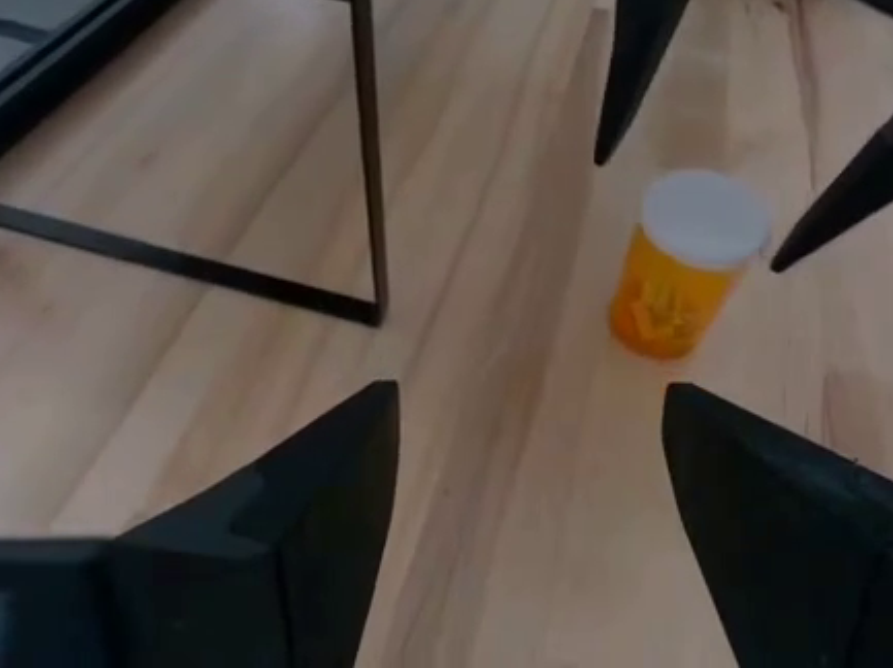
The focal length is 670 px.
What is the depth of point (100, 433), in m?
0.231
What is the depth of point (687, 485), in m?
0.097
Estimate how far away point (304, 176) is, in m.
0.320
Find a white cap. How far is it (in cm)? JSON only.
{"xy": [706, 217], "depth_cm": 23.2}
